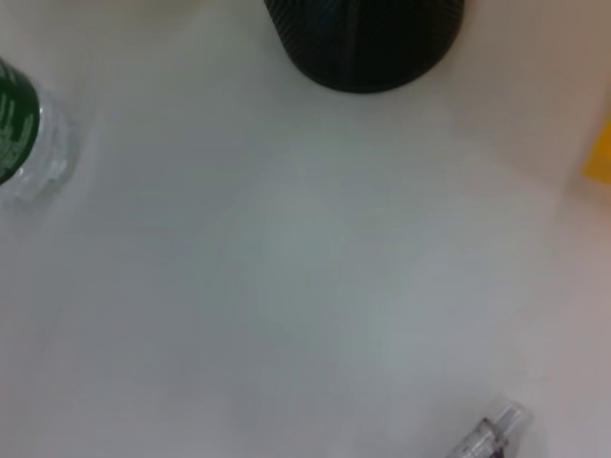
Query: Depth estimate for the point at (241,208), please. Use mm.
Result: 243 millimetres
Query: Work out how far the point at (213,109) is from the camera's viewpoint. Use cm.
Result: 25.6 centimetres
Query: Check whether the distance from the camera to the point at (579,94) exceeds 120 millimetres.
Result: yep
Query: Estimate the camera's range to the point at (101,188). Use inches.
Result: 10.1 inches
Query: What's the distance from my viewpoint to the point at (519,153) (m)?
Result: 0.226 metres
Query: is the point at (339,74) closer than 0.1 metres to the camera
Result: nope
